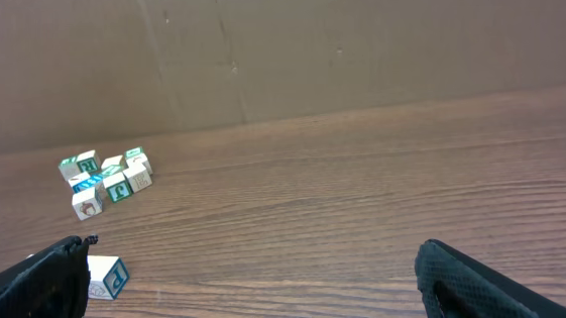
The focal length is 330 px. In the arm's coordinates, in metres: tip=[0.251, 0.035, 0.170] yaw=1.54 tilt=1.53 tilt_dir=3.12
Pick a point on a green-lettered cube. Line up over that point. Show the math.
Green-lettered cube: pixel (116, 183)
Going straight down, the gripper lands: below the picture
Gap right in the picture ≈ -0.250 m
Gap up in the picture ≈ 0.326 m
Picture right, in the arm's axes = (cos(yaw), sin(yaw)) = (cos(1.54), sin(1.54)) = (0.031, 1.000)
Picture up, in the arm's axes = (-sin(yaw), cos(yaw)) = (-1.000, 0.031)
Move = gap right · picture right + gap up · picture up = -0.250 · (0.031, 1.000) + 0.326 · (-1.000, 0.031) = (-0.334, -0.240) m
Goal = tip + move = (0.251, 0.035) + (-0.334, -0.240) = (-0.083, -0.205) m
Distance to move = √((-0.334)² + (-0.240)²) = 0.411 m
Lined up already (within 0.02 m)? 0.411 ≥ 0.02, so no
